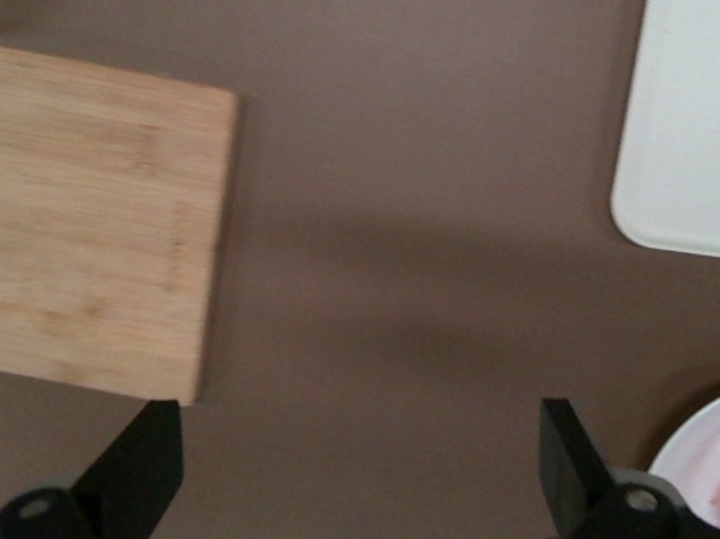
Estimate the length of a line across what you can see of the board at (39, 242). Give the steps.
Physical size ≈ 23.6 cm
Opposite edges: (16, 373), (72, 60)
Size in the image = √((72 - 16)² + (373 - 60)²) = 318 px
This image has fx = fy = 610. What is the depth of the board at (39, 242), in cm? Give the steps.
Depth = focal length · physical size / size in the image = 610 · 23.6 / 318 = 45.3 cm
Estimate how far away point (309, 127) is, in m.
0.432
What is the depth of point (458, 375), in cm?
44.8
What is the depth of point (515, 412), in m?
0.450
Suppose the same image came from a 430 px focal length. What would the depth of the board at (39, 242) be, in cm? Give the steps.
Depth = focal length · physical size / size in the image = 430 · 23.6 / 318 = 31.9 cm
